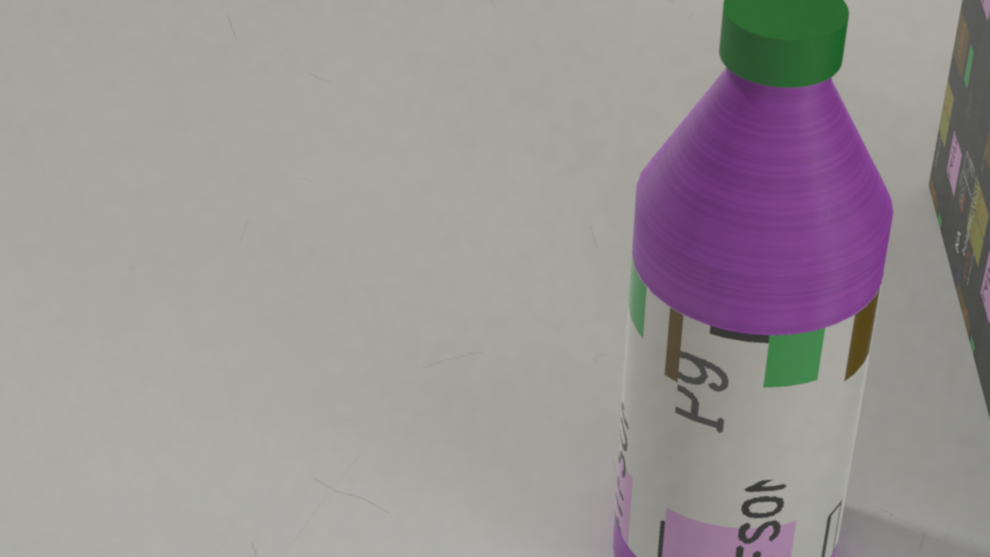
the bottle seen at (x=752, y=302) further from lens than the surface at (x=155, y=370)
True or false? false
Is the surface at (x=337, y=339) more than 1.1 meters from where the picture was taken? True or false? false
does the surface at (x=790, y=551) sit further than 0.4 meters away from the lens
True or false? true
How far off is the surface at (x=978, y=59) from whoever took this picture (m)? 0.634
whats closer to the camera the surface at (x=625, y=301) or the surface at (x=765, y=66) surface at (x=765, y=66)
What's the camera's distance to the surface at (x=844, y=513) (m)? 0.573
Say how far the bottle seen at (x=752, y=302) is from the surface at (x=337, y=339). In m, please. 0.211
